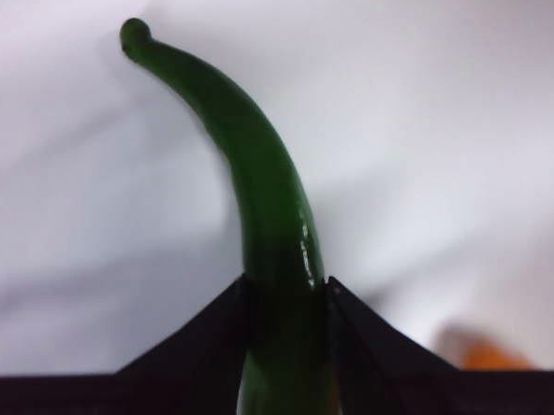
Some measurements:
Q1. I need to know: is the spot at (x=355, y=42) over 40 cm from the camera? Write 1 for yes and 0 for no.
A1. 0

Q2. Estimate depth: the spot at (x=82, y=311).
A2. Approximately 16.6 cm.

Q3. Determine the distance from the spot at (x=6, y=293) to the spot at (x=338, y=224).
A3. Close to 13.0 cm.

Q4. The spot at (x=495, y=396) or the spot at (x=129, y=112): which one is nearer the camera?
A4. That's the spot at (x=495, y=396).

Q5. What's the distance to the spot at (x=352, y=147) from the camera position?
A5. Approximately 17.7 cm.

Q6. Now find how far the spot at (x=82, y=311) is from the spot at (x=352, y=147).
A6. Roughly 12.5 cm.

Q7. What is the distance between the camera and the spot at (x=6, y=293)?
A7. The camera is 16.3 cm from the spot at (x=6, y=293).

